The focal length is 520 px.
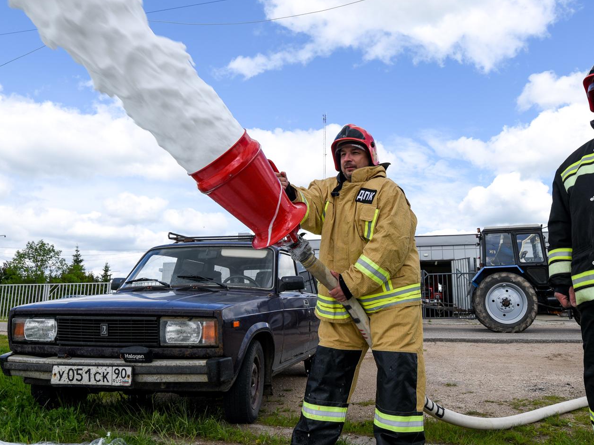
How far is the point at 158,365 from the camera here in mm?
3451

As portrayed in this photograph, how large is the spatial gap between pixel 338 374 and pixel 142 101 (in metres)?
2.14

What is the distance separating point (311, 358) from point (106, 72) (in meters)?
5.08

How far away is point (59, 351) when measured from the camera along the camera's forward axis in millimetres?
3713

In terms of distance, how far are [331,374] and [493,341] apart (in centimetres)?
659

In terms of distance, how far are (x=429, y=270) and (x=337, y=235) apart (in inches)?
972

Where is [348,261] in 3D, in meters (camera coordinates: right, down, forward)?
(0.32, 0.25, 3.22)

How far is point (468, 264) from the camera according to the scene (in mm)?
16964

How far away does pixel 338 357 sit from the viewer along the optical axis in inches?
124

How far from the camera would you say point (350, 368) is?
10.5 ft

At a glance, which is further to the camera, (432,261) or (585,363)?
(432,261)

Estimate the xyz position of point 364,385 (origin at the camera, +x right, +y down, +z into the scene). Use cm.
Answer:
(72, 174, 541)

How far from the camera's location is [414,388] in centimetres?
289

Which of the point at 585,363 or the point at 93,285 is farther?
the point at 93,285

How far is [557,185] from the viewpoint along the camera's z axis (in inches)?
110

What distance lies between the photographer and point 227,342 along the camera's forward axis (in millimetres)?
3570

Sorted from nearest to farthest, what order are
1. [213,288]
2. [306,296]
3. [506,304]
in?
[213,288], [306,296], [506,304]

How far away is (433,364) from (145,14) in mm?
5833

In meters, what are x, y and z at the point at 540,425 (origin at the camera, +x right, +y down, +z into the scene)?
(1.75, 1.46, 3.54)

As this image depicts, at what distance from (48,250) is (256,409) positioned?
57419 millimetres

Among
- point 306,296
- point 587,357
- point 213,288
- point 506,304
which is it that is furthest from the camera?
point 506,304

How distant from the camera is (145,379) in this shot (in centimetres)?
344

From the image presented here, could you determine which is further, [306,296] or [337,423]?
[306,296]
